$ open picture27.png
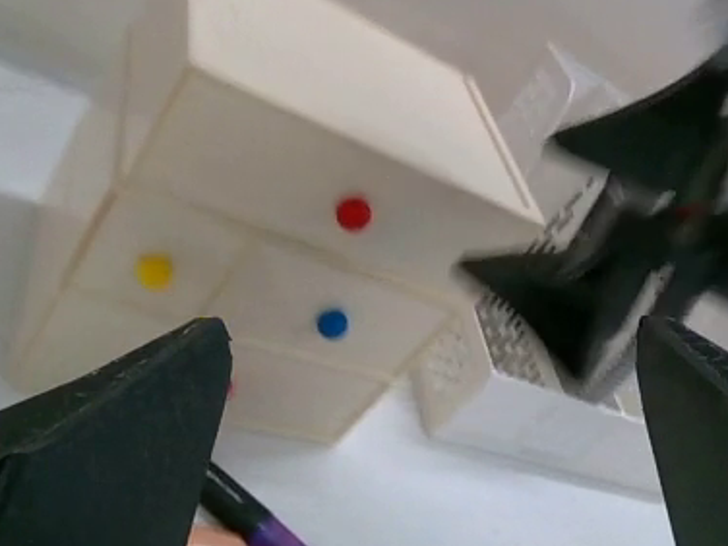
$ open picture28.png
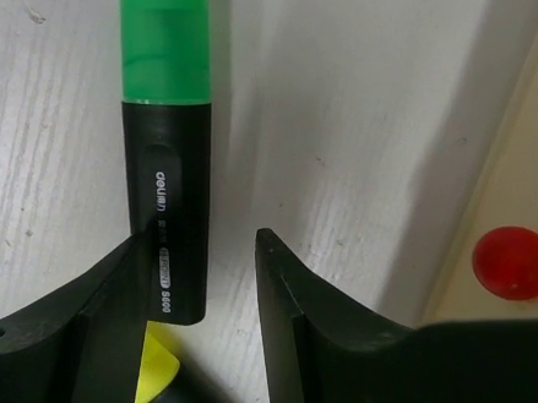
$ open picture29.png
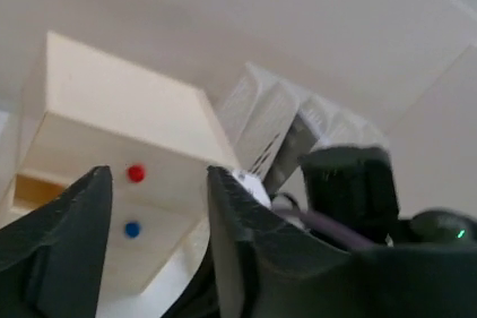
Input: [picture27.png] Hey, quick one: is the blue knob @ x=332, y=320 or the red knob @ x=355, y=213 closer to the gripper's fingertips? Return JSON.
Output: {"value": "red knob"}
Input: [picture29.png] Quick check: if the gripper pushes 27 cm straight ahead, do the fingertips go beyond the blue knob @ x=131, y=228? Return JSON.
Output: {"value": true}
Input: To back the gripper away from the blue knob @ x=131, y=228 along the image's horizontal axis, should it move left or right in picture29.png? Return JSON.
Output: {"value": "right"}
